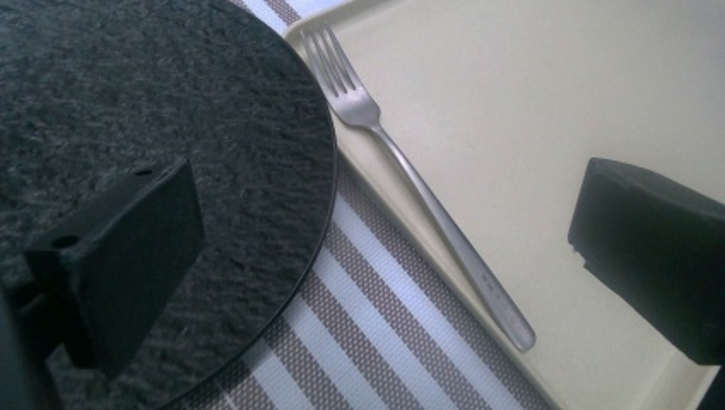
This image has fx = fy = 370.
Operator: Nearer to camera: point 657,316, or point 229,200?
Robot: Point 657,316.
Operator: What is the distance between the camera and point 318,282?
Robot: About 169 millimetres.
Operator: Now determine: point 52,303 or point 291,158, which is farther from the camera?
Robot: Point 291,158.
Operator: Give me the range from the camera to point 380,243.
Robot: About 182 millimetres.
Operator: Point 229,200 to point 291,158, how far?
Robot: About 33 millimetres.
